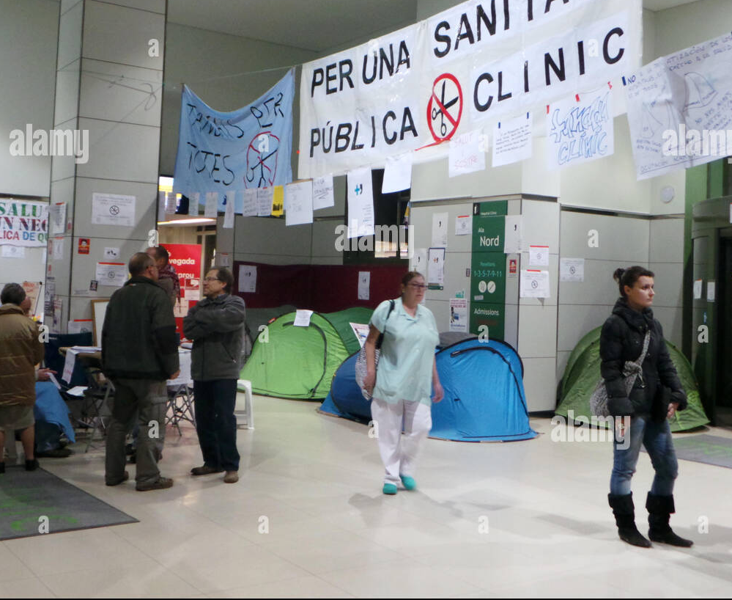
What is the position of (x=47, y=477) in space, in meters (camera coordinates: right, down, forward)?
(-2.26, 1.26, 6.01)

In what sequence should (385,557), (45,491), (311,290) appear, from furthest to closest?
(311,290), (45,491), (385,557)

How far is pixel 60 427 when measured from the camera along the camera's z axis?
6.72 metres

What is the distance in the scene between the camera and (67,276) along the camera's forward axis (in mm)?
7630

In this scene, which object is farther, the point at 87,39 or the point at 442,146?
the point at 87,39

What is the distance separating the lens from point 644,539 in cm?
471

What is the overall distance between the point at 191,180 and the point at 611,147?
17.6 feet

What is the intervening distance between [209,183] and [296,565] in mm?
5725

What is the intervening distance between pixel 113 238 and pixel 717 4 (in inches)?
293

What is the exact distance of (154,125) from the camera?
316 inches

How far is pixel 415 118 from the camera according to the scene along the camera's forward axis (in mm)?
6448

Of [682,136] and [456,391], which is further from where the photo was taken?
[456,391]

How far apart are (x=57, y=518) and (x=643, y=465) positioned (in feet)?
15.3

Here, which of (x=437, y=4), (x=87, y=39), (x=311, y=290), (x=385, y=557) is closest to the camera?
(x=385, y=557)

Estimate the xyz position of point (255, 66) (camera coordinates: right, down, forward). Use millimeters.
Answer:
(-1703, -3594, 12834)

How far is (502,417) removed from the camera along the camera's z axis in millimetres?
8057

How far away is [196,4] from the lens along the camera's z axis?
11.2 metres

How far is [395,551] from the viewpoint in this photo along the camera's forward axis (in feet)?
14.9

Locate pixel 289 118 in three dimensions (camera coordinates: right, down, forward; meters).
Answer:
(-0.75, -1.80, 8.26)

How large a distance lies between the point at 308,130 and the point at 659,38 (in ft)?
17.8

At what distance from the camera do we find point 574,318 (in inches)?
375

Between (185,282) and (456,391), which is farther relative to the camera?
(185,282)

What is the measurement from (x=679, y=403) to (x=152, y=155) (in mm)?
5476
